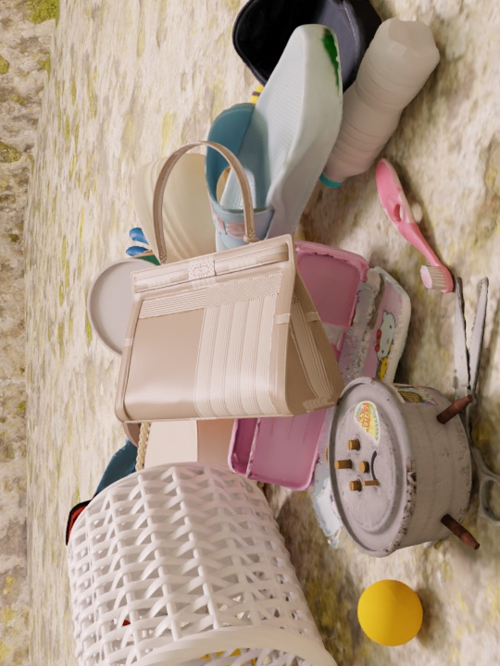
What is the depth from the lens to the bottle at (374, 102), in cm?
58.8
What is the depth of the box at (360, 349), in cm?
61.6
